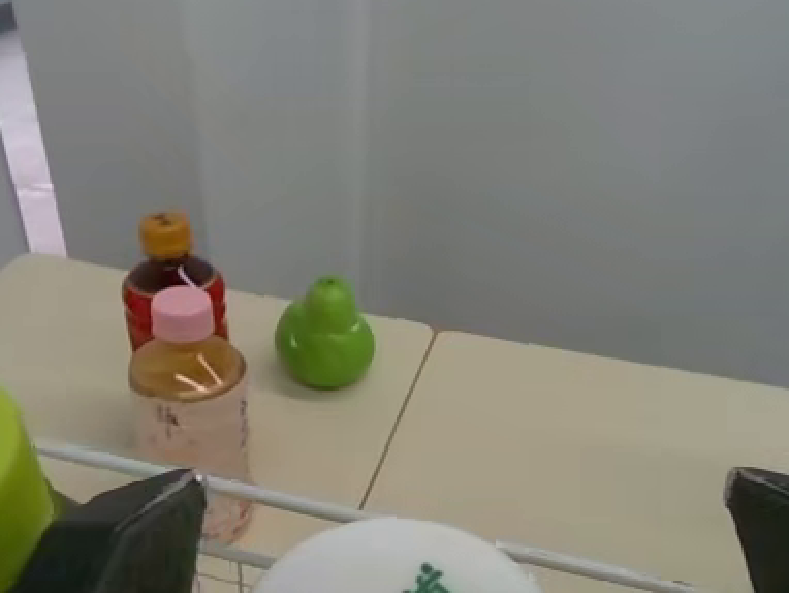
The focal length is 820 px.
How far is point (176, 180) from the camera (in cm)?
80.7
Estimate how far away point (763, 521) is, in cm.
9.2
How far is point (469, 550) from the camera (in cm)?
7.6
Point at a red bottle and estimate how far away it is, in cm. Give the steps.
Position in the image: (164, 234)
Opposite edges: (125, 284), (217, 272)
Size in pixels = √((217 - 125)² + (284 - 272)²) = 93 px
Real size ≈ 5.4 cm
Distance = focal length × real size / size in pixels = 820 × 5.4 / 93 = 47.6 cm
